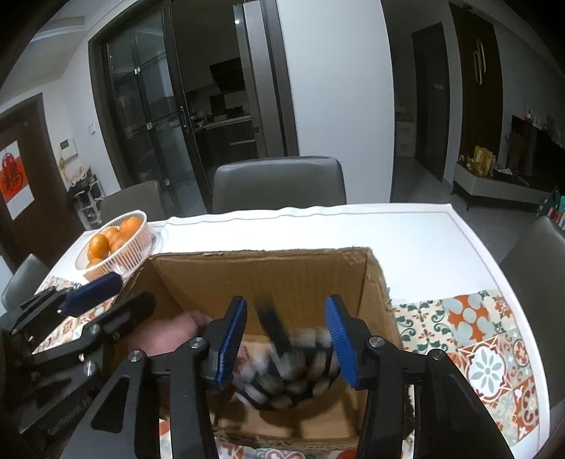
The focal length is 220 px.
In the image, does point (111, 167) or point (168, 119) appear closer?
point (168, 119)

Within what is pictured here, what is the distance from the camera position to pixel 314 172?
52.6 centimetres

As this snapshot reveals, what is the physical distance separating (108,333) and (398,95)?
371.3 cm

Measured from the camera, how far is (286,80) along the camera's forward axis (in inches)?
37.91

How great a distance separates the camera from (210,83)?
101.42 inches

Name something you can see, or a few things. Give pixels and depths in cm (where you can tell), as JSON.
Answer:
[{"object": "patterned runner", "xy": [487, 353]}, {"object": "white table", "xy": [406, 240], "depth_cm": 39.1}]

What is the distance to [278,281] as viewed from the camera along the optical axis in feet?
0.659

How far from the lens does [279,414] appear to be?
19.0 centimetres

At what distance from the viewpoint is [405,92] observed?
7.517 ft

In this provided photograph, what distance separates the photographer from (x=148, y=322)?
192 millimetres

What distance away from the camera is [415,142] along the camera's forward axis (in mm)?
2626

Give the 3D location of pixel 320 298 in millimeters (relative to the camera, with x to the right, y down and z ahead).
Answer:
(34, 54, 209)

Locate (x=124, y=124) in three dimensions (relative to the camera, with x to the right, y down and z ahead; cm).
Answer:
(-133.9, -99.1, 123.2)

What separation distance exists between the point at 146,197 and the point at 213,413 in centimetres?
68.8

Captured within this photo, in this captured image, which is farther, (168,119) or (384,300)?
(168,119)

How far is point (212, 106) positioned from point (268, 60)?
8.386 feet

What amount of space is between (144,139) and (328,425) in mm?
1946
